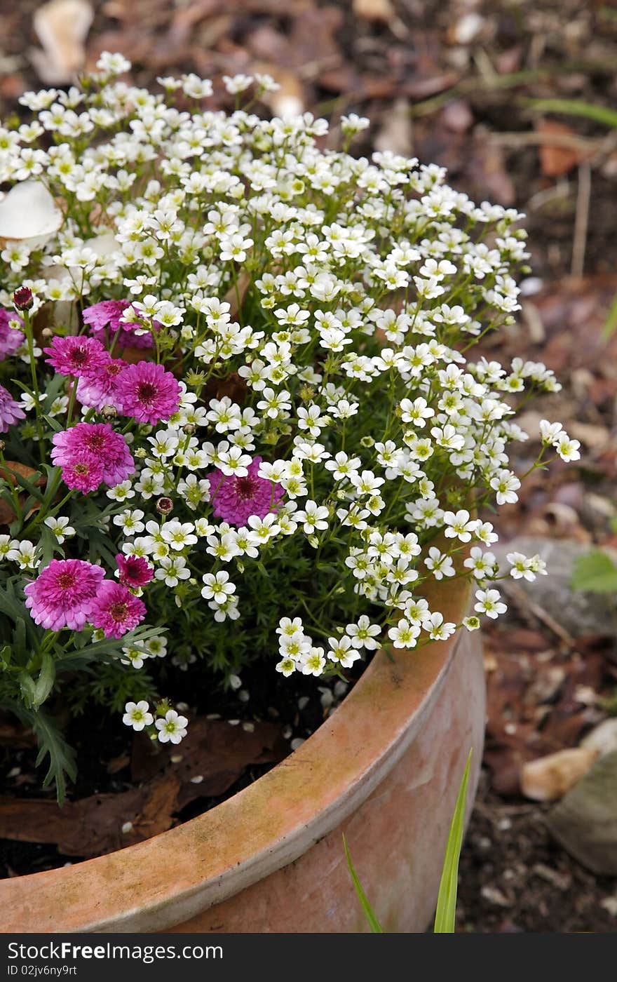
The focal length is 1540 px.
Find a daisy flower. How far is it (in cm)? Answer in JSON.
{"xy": [64, 593], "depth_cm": 66.9}
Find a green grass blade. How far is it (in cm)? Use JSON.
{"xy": [452, 861], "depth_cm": 72.5}
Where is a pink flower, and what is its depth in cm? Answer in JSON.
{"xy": [97, 447], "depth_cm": 69.0}
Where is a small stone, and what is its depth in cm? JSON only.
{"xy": [555, 773], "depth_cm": 106.0}
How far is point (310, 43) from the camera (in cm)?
146.6
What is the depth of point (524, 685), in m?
1.127
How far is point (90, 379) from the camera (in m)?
0.713
